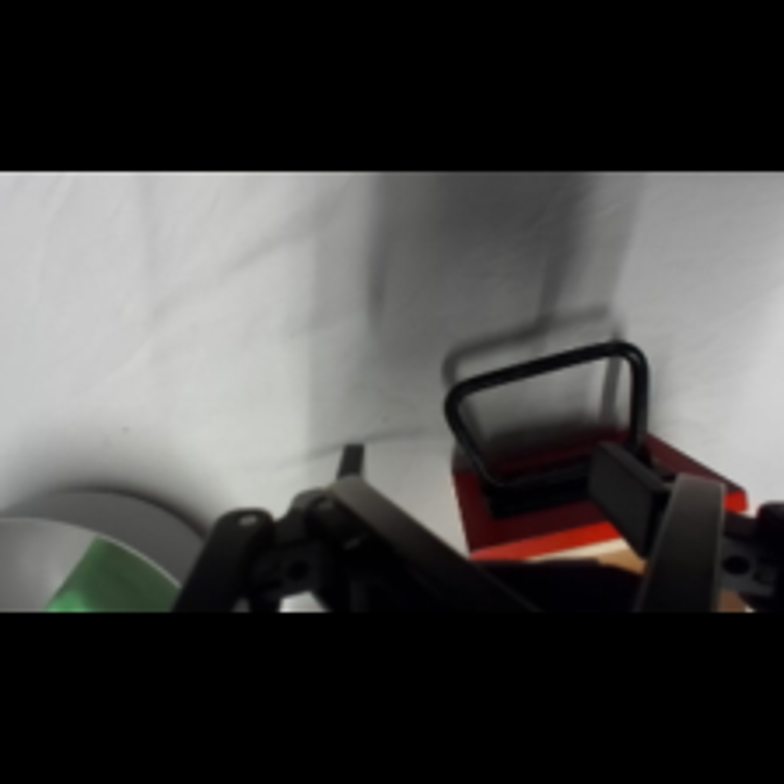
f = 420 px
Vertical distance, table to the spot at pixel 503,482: 1.2 inches
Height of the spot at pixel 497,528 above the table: 2.4 inches
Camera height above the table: 9.5 inches
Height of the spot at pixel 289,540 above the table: 6.1 inches
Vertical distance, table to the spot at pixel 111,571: 1.8 inches
